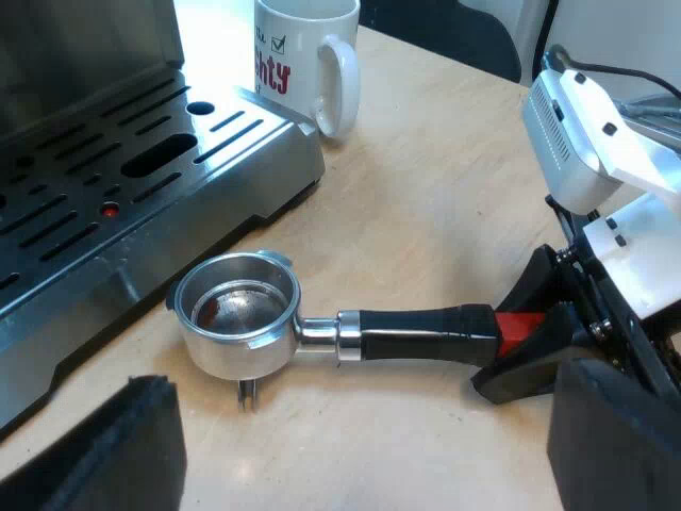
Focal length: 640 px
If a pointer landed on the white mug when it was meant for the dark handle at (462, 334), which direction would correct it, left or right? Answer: Right.
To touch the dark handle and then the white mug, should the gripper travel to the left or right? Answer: Left.
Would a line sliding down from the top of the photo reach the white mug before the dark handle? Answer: Yes.
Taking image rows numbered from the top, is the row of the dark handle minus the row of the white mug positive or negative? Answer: Positive.
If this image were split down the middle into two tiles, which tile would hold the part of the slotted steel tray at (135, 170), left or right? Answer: Left.
